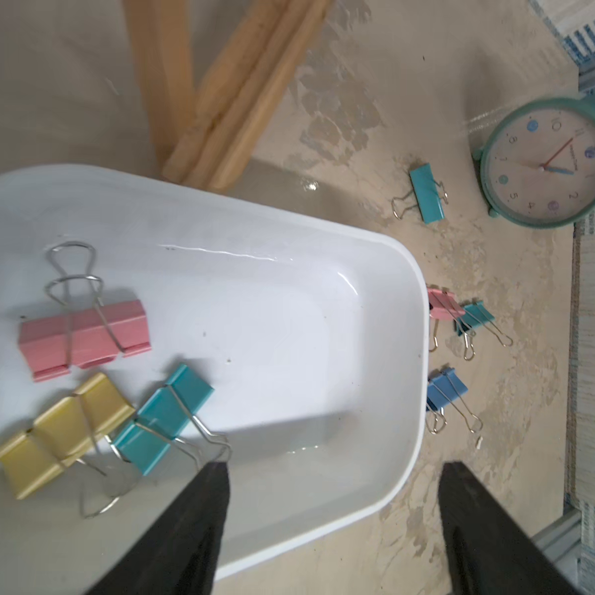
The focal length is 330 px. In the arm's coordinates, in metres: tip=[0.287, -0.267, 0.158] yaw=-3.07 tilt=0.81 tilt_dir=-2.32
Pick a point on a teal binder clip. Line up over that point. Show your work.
Teal binder clip: at (163, 418)
Going straight down, the gripper lands at: (208, 392)
Error right in the image ~ -0.022 m
Error up in the image ~ -0.011 m
Image right, in the arm's axes = (cos(yaw), sin(yaw)) = (cos(-3.07), sin(-3.07)) = (-0.997, -0.072)
Image up, in the arm's axes = (-sin(yaw), cos(yaw)) = (0.072, -0.997)
Move = error right * image right + error up * image up = -0.022 * (-0.997, -0.072) + (-0.011) * (0.072, -0.997) = (0.021, 0.013) m
Goal = tip + move = (0.287, -0.267) + (0.021, 0.013) = (0.308, -0.254) m
Distance to move = sqrt(0.021**2 + 0.013**2) = 0.025 m
Already lined up (within 0.02 m)? 0.025 >= 0.02, so no
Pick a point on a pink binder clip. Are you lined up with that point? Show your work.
Pink binder clip: at (84, 334)
Going straight down, the gripper lands at: (208, 392)
Error right in the image ~ -0.058 m
Error up in the image ~ 0.033 m
Image right, in the arm's axes = (cos(yaw), sin(yaw)) = (cos(-3.07), sin(-3.07)) = (-0.997, -0.072)
Image up, in the arm's axes = (-sin(yaw), cos(yaw)) = (0.072, -0.997)
Move = error right * image right + error up * image up = -0.058 * (-0.997, -0.072) + 0.033 * (0.072, -0.997) = (0.060, -0.029) m
Goal = tip + move = (0.287, -0.267) + (0.060, -0.029) = (0.347, -0.296) m
Distance to move = sqrt(0.060**2 + (-0.029)**2) = 0.067 m
Lined up (within 0.02 m)? 0.067 >= 0.02, so no
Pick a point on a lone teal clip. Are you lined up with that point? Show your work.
Lone teal clip: at (427, 192)
Going straight down, the gripper lands at: (208, 392)
Error right in the image ~ 0.200 m
Error up in the image ~ 0.146 m
Image right, in the arm's axes = (cos(yaw), sin(yaw)) = (cos(-3.07), sin(-3.07)) = (-0.997, -0.072)
Image up, in the arm's axes = (-sin(yaw), cos(yaw)) = (0.072, -0.997)
Move = error right * image right + error up * image up = 0.200 * (-0.997, -0.072) + 0.146 * (0.072, -0.997) = (-0.189, -0.160) m
Goal = tip + move = (0.287, -0.267) + (-0.189, -0.160) = (0.098, -0.427) m
Distance to move = sqrt((-0.189)**2 + (-0.160)**2) = 0.248 m
Lined up (within 0.02 m)? 0.248 >= 0.02, so no
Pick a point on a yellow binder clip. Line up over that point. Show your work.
Yellow binder clip: at (60, 436)
Going straight down, the gripper lands at: (208, 392)
Error right in the image ~ -0.065 m
Error up in the image ~ -0.011 m
Image right, in the arm's axes = (cos(yaw), sin(yaw)) = (cos(-3.07), sin(-3.07)) = (-0.997, -0.072)
Image up, in the arm's axes = (-sin(yaw), cos(yaw)) = (0.072, -0.997)
Move = error right * image right + error up * image up = -0.065 * (-0.997, -0.072) + (-0.011) * (0.072, -0.997) = (0.064, 0.016) m
Goal = tip + move = (0.287, -0.267) + (0.064, 0.016) = (0.351, -0.251) m
Distance to move = sqrt(0.064**2 + 0.016**2) = 0.066 m
Already lined up (within 0.02 m)? 0.066 >= 0.02, so no
